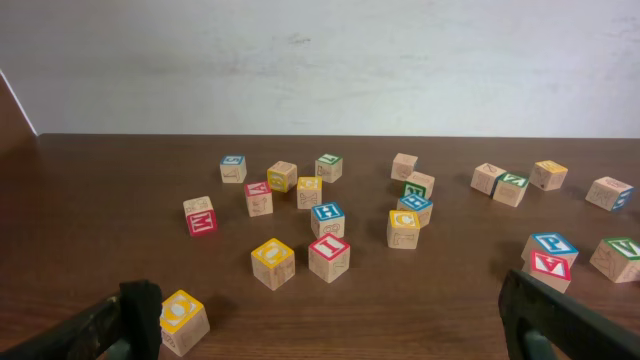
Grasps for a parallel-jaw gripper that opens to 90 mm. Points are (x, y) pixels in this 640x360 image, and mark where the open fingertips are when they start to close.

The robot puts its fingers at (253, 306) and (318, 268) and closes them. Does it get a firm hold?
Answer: No

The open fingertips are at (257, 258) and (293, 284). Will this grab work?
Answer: Yes

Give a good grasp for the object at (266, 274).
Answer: [[245, 273], [302, 266]]

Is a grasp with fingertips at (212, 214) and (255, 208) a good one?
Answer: No

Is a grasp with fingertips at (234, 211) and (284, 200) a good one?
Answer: Yes

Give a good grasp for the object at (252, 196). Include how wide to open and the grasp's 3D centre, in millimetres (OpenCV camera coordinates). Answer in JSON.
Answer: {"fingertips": [[239, 208], [279, 201]], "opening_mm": 53, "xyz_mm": [-78, 31, 422]}

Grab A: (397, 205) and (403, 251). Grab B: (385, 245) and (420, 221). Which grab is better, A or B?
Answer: A

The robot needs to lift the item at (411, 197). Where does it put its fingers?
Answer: [[383, 219], [426, 233]]

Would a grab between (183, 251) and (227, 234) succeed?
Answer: No

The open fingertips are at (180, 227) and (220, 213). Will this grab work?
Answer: Yes

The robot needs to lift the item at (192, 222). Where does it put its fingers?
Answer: [[178, 226], [223, 215]]

